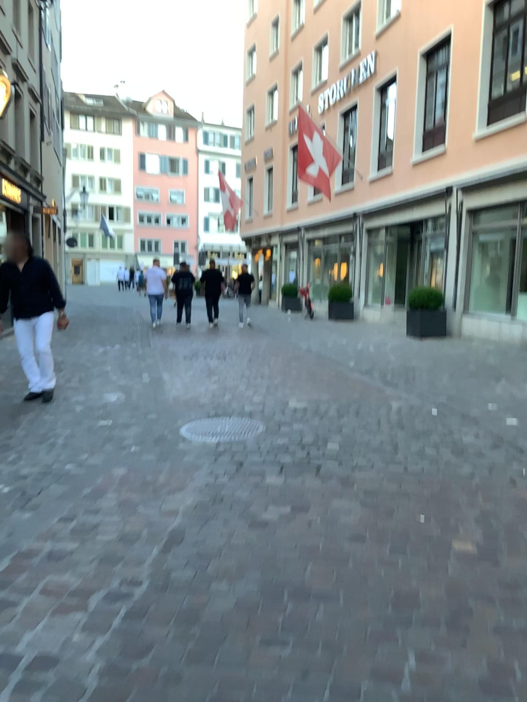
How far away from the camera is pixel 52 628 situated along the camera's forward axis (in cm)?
206

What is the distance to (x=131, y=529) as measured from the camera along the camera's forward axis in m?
2.91

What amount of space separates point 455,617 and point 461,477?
175 cm

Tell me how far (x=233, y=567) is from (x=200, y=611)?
14.1 inches

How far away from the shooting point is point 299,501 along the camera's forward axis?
10.8 feet

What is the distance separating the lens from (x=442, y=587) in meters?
2.40

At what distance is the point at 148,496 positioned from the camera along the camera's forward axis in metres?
3.36

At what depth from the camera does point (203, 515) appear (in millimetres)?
3088

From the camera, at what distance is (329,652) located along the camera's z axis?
1.95 m

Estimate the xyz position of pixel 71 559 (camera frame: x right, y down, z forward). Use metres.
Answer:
(-0.84, 0.96, 2.59)

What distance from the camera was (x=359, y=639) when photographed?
203 cm

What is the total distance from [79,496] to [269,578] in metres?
1.42

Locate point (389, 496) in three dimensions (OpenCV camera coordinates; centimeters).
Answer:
(75, 90, 344)

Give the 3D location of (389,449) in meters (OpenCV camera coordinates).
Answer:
(0.97, 0.81, 4.45)

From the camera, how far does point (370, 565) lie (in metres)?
2.57

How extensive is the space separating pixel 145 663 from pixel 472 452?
3208mm
